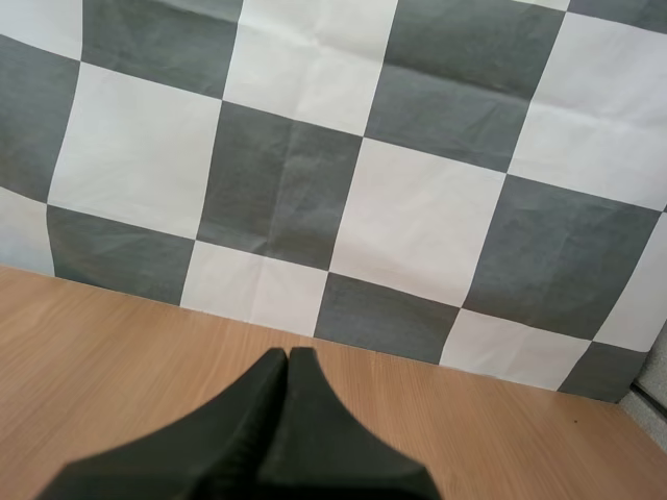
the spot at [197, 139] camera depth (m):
0.438
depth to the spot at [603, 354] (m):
0.476
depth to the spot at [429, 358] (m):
0.487
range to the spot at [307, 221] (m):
0.456
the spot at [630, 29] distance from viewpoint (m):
0.381
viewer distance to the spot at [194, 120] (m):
0.433
